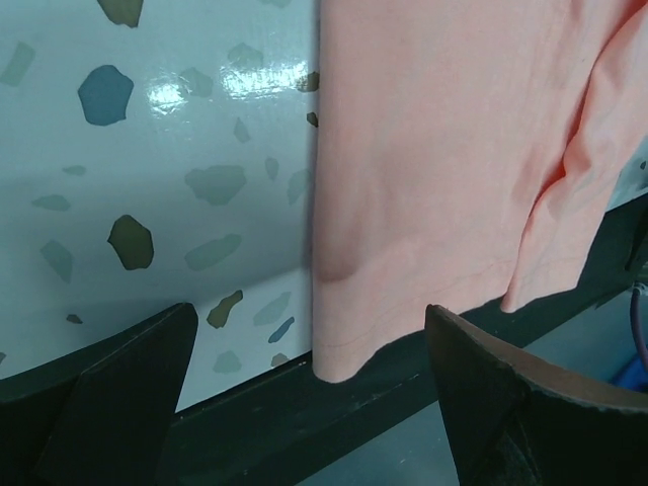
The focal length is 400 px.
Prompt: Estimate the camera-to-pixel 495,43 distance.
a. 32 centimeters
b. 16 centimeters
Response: b

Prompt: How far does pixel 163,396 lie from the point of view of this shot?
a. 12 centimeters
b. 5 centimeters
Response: a

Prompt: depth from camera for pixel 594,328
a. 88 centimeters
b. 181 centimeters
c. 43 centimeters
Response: c

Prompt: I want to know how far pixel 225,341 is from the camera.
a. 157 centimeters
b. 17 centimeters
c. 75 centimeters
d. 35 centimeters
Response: b

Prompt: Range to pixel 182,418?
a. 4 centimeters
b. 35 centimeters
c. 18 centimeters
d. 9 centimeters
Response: c

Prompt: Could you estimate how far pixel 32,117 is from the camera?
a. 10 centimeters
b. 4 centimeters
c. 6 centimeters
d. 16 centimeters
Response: a

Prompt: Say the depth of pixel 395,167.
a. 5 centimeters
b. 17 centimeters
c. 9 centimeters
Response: b

